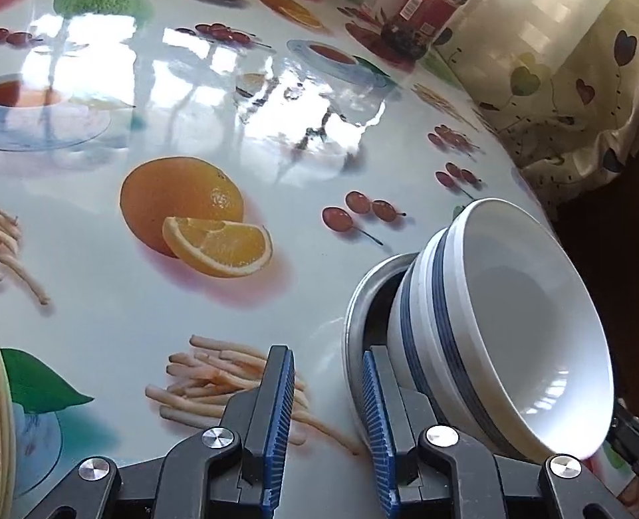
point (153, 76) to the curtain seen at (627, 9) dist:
72.5 centimetres.
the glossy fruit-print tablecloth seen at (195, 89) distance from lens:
24.5 centimetres.
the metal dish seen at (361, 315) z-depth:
16.1 centimetres.
